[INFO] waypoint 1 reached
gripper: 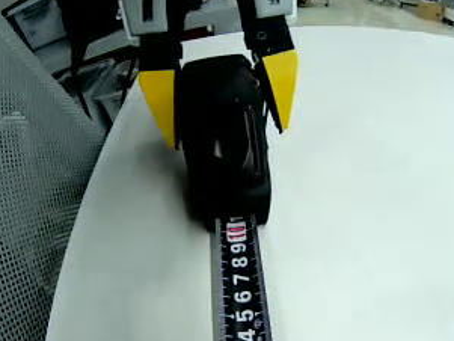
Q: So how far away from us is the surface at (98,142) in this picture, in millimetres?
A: about 298 mm
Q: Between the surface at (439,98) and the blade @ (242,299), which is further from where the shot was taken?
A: the surface at (439,98)
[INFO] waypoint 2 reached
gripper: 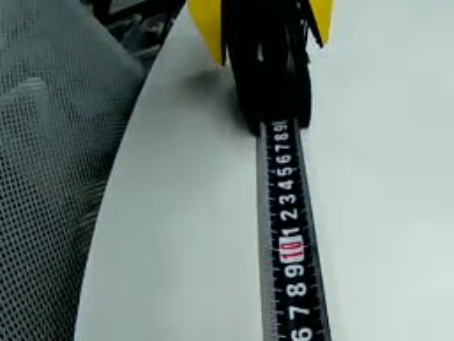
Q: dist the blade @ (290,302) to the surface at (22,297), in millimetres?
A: about 150 mm
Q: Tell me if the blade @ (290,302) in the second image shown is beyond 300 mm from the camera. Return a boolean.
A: false
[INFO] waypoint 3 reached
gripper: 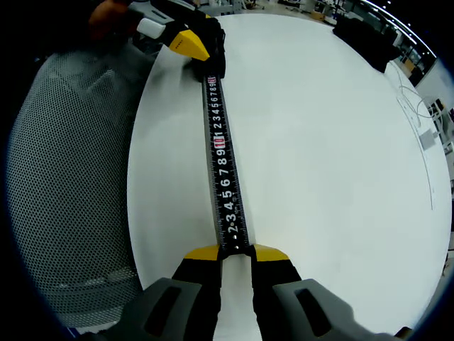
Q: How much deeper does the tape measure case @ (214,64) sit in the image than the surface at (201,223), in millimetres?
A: about 20 mm
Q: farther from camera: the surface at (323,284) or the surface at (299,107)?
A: the surface at (299,107)
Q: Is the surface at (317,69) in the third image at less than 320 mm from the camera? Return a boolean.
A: true
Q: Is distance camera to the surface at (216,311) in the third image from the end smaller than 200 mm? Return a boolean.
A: true
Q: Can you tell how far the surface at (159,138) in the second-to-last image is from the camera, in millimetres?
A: about 266 mm
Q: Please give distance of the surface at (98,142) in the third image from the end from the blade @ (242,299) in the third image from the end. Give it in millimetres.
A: about 224 mm
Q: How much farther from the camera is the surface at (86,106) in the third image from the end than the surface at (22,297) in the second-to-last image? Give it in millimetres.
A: 1073 mm
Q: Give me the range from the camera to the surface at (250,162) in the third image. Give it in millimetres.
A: about 144 mm
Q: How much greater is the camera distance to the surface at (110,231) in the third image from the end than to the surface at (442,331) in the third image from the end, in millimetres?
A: about 84 mm
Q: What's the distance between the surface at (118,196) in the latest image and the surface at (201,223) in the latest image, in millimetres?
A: about 115 mm
